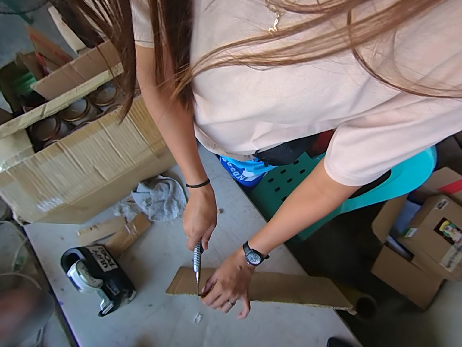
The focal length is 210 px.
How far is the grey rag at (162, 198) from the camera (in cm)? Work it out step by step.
Endpoints: (132, 197), (186, 197)
Actual size ≈ 16.2 cm
Size in pixels = 186 − 132 = 54 px
Depth = focal length × actual size / size in pixels = 210 × 16.2 / 54 = 63.0 cm
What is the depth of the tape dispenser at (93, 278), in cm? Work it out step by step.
Endpoints: (72, 247), (119, 308)
Actual size ≈ 19.8 cm
Size in pixels = √((119 − 72)² + (308 − 247)²) = 77 px
Depth = focal length × actual size / size in pixels = 210 × 19.8 / 77 = 54.0 cm
